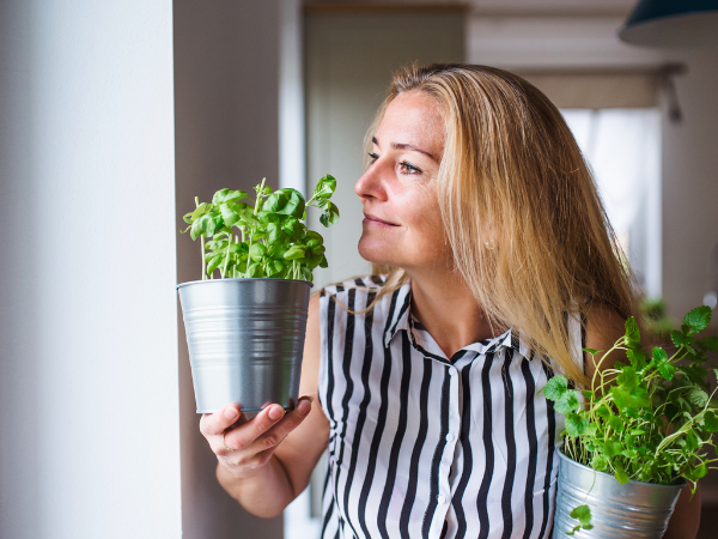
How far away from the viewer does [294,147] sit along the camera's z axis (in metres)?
2.72

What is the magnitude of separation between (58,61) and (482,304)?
0.67m

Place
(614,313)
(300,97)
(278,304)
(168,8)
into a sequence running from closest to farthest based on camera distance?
(278,304), (168,8), (614,313), (300,97)

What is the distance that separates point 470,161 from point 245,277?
418 mm

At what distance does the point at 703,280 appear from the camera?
13.9 feet

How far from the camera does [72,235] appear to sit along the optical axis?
77 cm

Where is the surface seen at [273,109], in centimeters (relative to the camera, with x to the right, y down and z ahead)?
(-21, -38, 154)

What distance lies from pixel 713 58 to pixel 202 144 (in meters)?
4.35

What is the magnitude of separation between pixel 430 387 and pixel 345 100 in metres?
1.94

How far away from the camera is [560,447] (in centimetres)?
87

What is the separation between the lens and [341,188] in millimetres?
2657

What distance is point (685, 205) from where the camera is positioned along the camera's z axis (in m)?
4.28

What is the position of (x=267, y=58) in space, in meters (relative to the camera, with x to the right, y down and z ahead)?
(-0.21, -0.48, 1.47)

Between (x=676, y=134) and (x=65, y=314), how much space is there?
4.37 meters

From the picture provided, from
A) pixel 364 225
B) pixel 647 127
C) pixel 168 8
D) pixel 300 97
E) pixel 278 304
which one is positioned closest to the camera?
pixel 278 304

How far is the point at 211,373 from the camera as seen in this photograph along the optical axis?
629mm

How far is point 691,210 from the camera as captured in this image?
4282mm

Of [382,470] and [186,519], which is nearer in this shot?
[186,519]

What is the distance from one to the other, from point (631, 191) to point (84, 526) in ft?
14.2

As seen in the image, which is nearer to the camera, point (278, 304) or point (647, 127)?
point (278, 304)

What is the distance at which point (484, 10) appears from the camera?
4.31m

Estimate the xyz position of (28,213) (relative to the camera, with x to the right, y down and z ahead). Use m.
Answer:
(-0.40, -0.07, 0.76)

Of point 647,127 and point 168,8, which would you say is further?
point 647,127
